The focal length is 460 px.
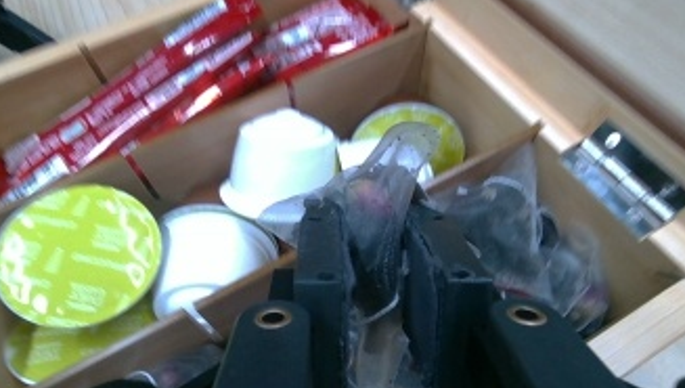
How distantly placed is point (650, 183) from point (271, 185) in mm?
130

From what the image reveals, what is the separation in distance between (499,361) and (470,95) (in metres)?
0.148

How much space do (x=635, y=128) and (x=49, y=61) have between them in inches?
9.24

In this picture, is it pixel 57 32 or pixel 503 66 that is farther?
pixel 57 32

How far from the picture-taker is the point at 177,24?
0.706ft

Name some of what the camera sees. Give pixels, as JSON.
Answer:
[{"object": "clear packet", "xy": [382, 204]}]

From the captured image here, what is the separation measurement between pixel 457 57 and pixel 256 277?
123mm

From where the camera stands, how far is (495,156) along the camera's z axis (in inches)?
6.43

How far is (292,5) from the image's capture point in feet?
0.785

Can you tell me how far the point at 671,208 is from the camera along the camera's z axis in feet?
0.489

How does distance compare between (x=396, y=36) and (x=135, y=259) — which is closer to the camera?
(x=135, y=259)

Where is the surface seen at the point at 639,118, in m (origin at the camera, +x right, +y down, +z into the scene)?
(0.100, -0.025, 0.155)

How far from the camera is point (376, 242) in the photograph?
96 mm

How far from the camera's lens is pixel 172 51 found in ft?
0.679

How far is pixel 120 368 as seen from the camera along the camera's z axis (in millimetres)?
137

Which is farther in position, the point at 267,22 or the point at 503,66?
the point at 267,22

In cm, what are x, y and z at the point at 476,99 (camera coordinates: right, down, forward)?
(5.6, -3.9, 19.2)

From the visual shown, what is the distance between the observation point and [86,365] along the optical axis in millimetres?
129
